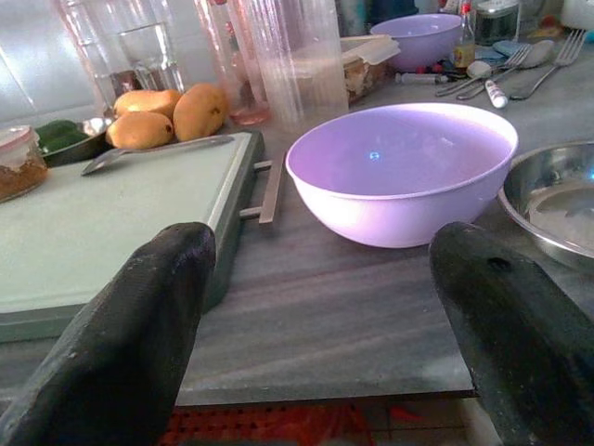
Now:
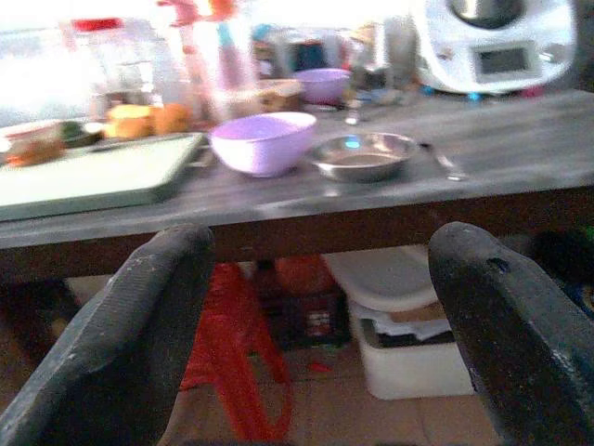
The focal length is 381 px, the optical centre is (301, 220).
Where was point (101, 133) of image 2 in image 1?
[104, 135]
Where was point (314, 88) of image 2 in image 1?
[410, 47]
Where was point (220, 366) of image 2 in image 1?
out of view
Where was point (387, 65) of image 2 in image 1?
[514, 2]
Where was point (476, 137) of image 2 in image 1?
out of view
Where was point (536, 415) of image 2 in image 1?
on the gripper
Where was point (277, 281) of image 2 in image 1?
hidden
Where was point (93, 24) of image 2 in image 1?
out of view
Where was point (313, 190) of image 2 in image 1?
hidden
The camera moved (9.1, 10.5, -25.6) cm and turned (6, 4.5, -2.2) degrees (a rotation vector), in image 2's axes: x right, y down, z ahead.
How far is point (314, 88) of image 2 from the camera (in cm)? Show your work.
Same point in image 1: (410, 47)
Lens distortion: small
Corrected for the turn = (410, 47) rotated by (-6, -4.5, 2.2) degrees = (380, 99)
Shift in x = 380 − 314 = 66 px
Pixels from centre = 380 − 301 = 79 px
Depth = (focal length × move right − pixels from centre × move ahead) / shift = (381 × 9.1 − 79 × (-25.6)) / 66 = (3467.1 − (-2022.4)) / 66 = 5489.5 / 66 = 83.2 cm
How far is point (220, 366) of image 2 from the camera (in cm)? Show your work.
Same point in image 1: out of view, so can't triangulate
Depth by eye ≈ 67.8 cm
